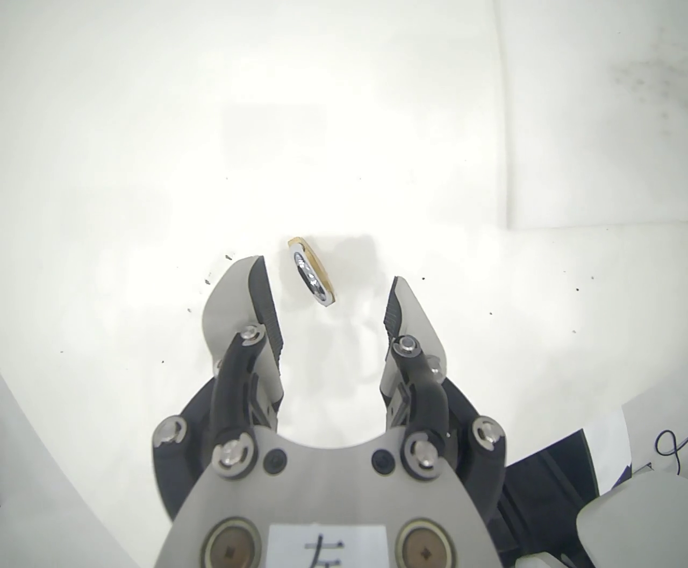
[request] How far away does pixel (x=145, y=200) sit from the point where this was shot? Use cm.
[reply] That's 17.6 centimeters.
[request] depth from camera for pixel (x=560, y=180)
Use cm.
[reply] The camera is 17.7 centimeters from pixel (x=560, y=180).
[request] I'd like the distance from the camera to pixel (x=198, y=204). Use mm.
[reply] Maybe 177 millimeters.
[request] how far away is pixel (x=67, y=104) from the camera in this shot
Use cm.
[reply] About 16.5 centimeters.
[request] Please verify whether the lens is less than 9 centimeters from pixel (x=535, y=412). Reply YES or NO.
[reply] NO
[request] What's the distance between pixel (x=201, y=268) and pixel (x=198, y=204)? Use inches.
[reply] 1.8 inches or so.
